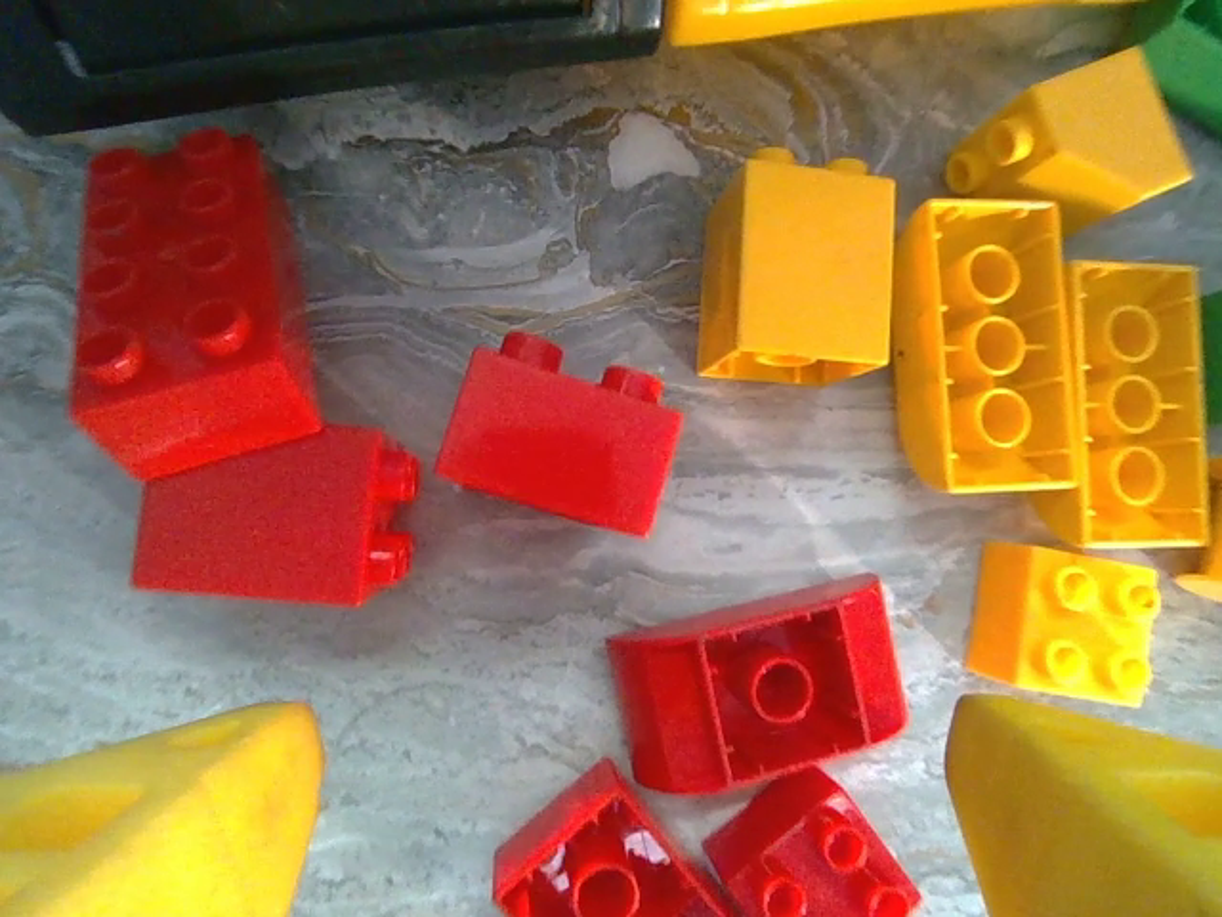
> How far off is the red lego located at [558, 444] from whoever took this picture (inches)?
In this image, the depth of the red lego located at [558, 444] is roughly 4.1 inches.
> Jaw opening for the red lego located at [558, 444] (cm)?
In reality, the red lego located at [558, 444] is 1.9 centimeters wide.
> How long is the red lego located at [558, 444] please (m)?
The longest visible dimension of the red lego located at [558, 444] is 0.031 meters.
